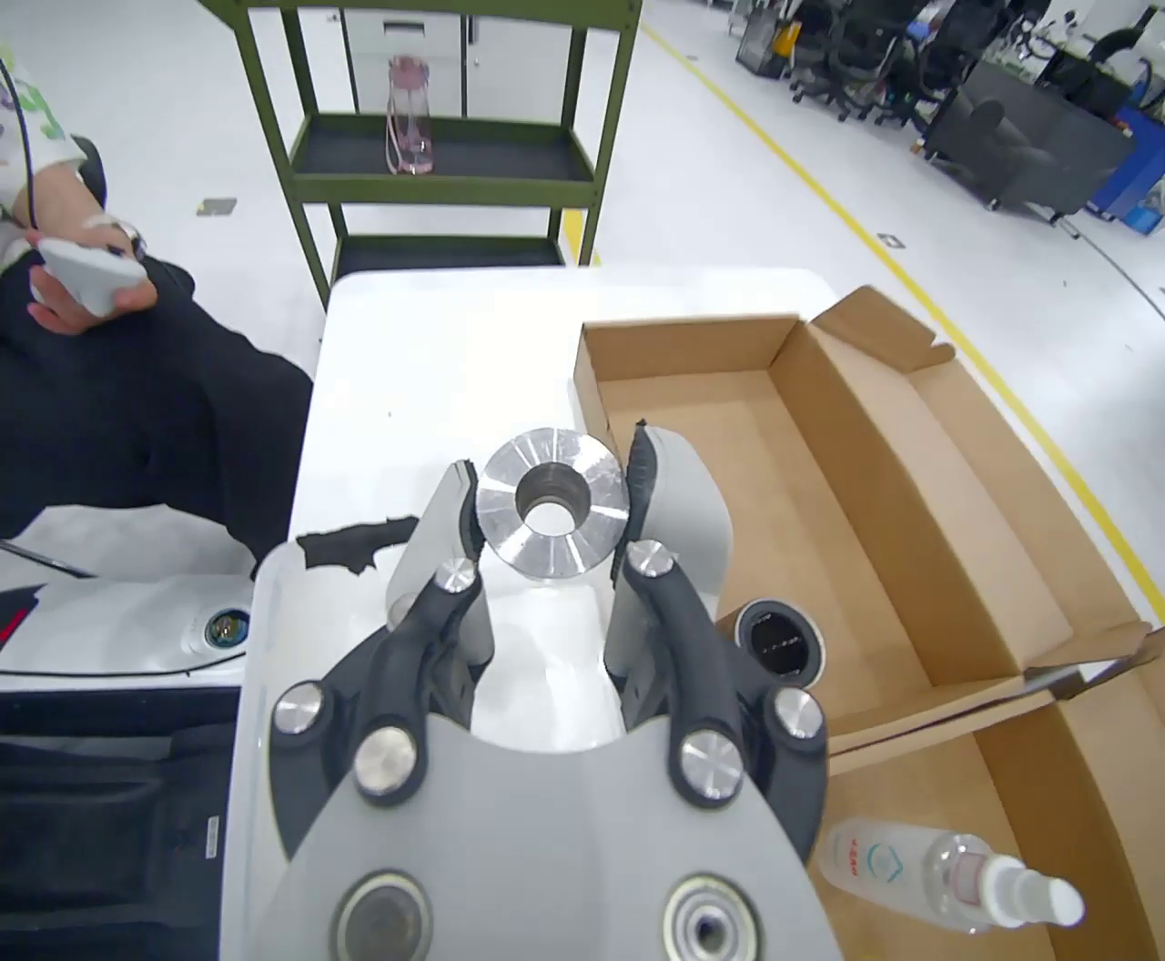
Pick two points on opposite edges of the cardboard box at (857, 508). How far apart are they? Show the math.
Actual span ≈ 32.6 cm
Opposite edges: (721, 319), (996, 701)
Span in pixels = √((996 - 721)² + (701 - 319)²) = 471 px
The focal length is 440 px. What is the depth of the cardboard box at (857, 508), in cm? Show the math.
Depth = focal length × actual span / span in pixels = 440 × 32.6 / 471 = 30.5 cm
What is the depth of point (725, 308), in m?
0.49
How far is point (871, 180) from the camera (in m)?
2.24
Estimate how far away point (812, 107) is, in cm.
287.1
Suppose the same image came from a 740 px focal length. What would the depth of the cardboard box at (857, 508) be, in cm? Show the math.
Depth = focal length × actual span / span in pixels = 740 × 32.6 / 471 = 51.2 cm
